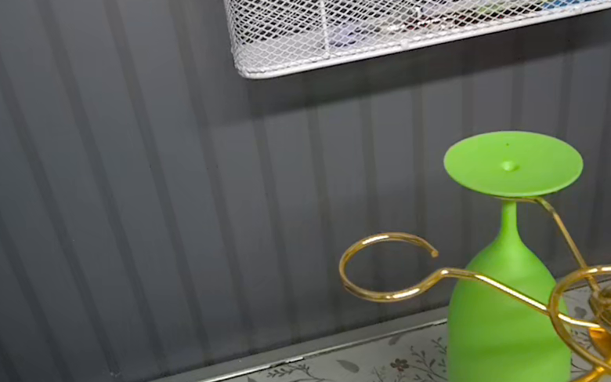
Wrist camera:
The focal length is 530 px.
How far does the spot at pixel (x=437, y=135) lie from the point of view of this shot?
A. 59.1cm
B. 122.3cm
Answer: A
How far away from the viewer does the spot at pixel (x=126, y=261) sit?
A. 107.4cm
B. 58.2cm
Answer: B
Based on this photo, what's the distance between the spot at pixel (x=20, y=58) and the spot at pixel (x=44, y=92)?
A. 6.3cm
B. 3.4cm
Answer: B
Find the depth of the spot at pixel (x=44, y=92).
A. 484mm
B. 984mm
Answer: A
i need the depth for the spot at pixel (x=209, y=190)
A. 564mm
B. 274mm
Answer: A
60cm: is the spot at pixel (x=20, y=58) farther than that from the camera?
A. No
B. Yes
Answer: A
